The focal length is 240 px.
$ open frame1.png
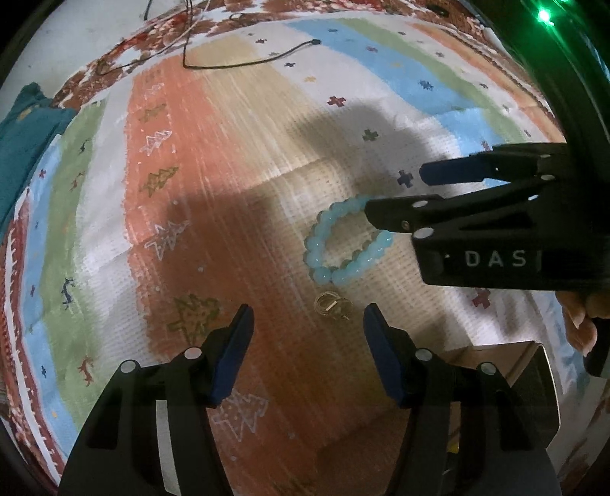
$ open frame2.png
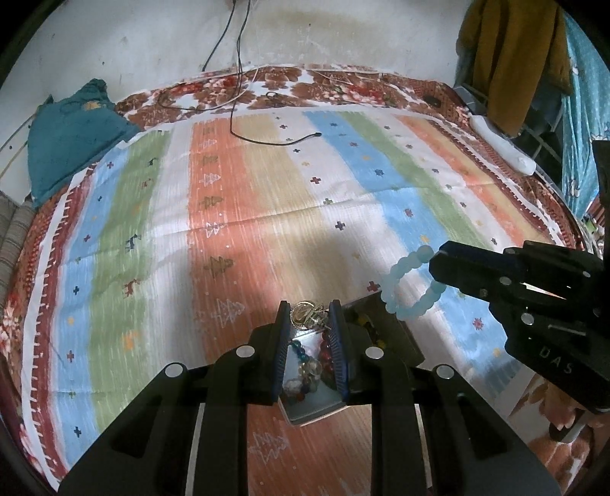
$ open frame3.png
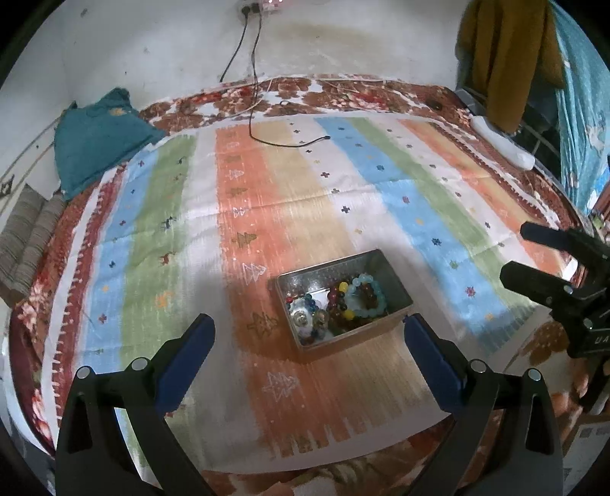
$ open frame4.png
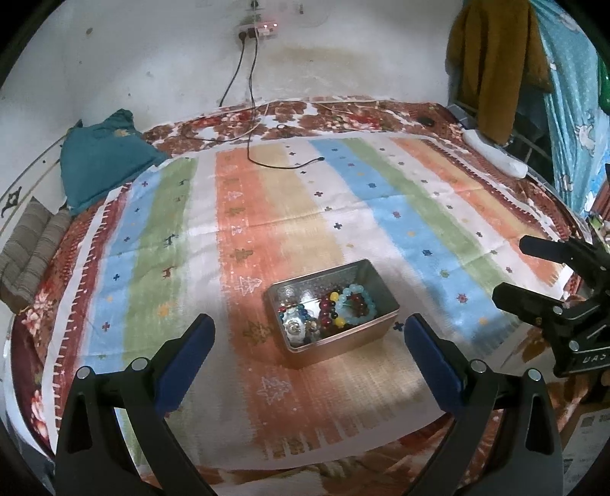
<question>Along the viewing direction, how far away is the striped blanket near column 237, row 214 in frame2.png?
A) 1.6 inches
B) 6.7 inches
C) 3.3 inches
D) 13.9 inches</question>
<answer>D</answer>
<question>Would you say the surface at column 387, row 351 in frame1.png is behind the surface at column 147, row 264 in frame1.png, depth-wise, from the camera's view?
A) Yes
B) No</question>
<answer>B</answer>
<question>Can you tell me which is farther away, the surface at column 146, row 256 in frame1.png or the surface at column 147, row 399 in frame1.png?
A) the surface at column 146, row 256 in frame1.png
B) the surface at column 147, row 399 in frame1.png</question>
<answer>A</answer>
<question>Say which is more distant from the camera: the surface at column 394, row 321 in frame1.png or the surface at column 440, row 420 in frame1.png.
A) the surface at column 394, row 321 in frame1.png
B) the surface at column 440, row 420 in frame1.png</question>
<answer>A</answer>
